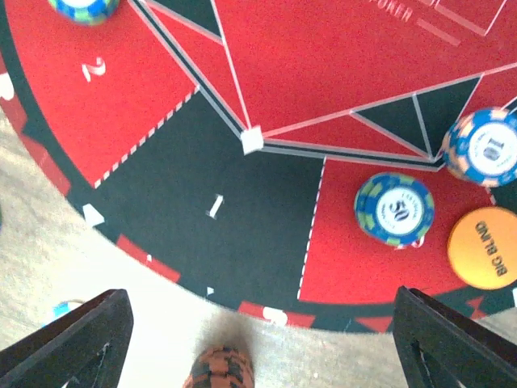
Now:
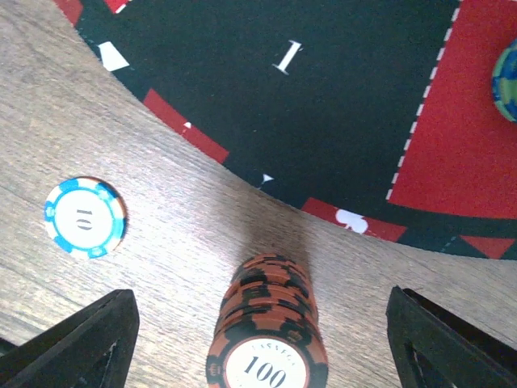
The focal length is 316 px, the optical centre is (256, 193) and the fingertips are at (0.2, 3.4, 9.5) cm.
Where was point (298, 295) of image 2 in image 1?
[233, 382]
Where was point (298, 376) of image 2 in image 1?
out of view
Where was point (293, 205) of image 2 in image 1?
[231, 308]
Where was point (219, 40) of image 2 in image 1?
[166, 198]
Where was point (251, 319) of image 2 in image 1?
out of view
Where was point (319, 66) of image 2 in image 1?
[237, 210]
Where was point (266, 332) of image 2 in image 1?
out of view
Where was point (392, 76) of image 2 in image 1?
[288, 213]
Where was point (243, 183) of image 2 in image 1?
[193, 295]
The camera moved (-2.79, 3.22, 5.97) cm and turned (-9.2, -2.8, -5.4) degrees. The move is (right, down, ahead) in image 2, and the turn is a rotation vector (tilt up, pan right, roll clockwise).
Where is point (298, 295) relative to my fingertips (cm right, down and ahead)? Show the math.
Match in image 1: (233, 382)
Lens distortion: small
Without the rotation = (233, 382) rotated by (9.2, 2.8, 5.4) degrees = (236, 316)
Disparity in x = 236 − 298 = -62 px
Pixels from centre = 236 − 256 = -20 px
Depth = (focal length × move right − pixels from centre × move ahead) ÷ disparity = (316 × (-2.79) − (-20) × 5.97) ÷ (-62) = (-881.64 − (-119.4)) ÷ (-62) = -762.24 ÷ (-62) = 12.3 cm
Right of the camera = (x − centre x) × depth ÷ focal length = (298 − 256) × 12.3 ÷ 316 = 1.6 cm
Down from the camera = (y − centre y) × depth ÷ focal length = (295 − 193) × 12.3 ÷ 316 = 4.0 cm
From the fingertips = (right, down, depth) − fingertips = (1.6, 4.0, 12.3) − (0.2, 3.4, 9.5) = (1.4, 0.6, 2.8) cm
Is that point where the fingertips would close? no
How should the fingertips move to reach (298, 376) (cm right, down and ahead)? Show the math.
Match in image 1: out of view, so can't triangulate
Estimated depth ≈ 10.1 cm
Right of the camera = (x − centre x) × depth ÷ focal length = (298 − 256) × 10.1 ÷ 316 = 1.3 cm
Down from the camera = (y − centre y) × depth ÷ focal length = (376 − 193) × 10.1 ÷ 316 = 5.8 cm
From the fingertips = (right, down, depth) − fingertips = (1.3, 5.8, 10.1) − (0.2, 3.4, 9.5) = (1.1, 2.4, 0.6) cm
Is that point where the fingertips would close? no
